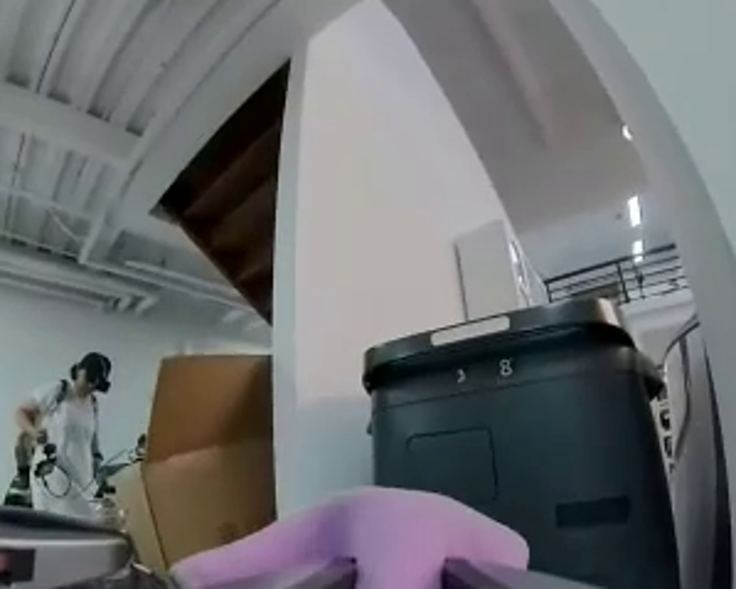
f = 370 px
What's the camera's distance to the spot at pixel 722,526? 17 in.
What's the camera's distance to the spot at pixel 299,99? 49 in.
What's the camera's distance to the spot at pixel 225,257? 99 in.
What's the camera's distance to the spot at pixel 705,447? 21 in.
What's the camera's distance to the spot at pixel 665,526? 15 in.
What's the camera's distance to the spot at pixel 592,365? 20 in.
